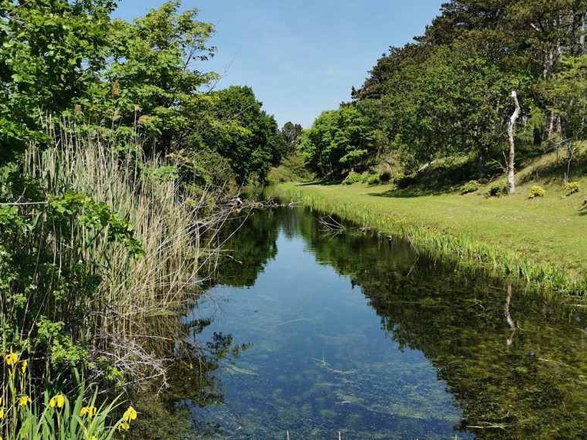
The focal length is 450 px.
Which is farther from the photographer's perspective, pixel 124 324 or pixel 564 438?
pixel 124 324

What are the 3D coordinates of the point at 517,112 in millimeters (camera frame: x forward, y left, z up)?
(29409, -14608, 7026)

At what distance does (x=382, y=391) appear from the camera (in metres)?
7.25

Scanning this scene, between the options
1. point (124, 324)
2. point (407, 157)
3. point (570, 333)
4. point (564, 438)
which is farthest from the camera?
point (407, 157)

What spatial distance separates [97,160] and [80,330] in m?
2.67

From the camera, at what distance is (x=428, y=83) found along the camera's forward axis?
34.4m

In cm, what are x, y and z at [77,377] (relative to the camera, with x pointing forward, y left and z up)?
(510, 244, -178)

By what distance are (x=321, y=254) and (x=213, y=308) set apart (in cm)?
841

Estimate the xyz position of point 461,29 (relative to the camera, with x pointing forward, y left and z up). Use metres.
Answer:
(42.14, -15.70, 17.81)

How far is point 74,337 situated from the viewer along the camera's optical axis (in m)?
6.39

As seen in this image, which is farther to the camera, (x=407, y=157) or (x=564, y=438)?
(x=407, y=157)

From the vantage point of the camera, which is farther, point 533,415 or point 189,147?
point 189,147

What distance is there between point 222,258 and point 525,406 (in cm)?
1269

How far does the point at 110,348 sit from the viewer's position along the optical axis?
23.6 ft

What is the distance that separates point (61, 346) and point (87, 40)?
134 inches

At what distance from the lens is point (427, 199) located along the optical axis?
3215cm

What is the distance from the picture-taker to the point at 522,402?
21.7 feet

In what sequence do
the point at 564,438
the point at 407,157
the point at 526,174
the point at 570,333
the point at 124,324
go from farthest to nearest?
the point at 407,157
the point at 526,174
the point at 570,333
the point at 124,324
the point at 564,438

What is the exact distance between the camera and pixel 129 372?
7225mm

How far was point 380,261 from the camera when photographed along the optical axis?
54.5 feet

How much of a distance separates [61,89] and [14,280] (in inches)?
89.7

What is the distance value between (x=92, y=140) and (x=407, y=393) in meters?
7.98

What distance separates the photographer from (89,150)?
714 cm
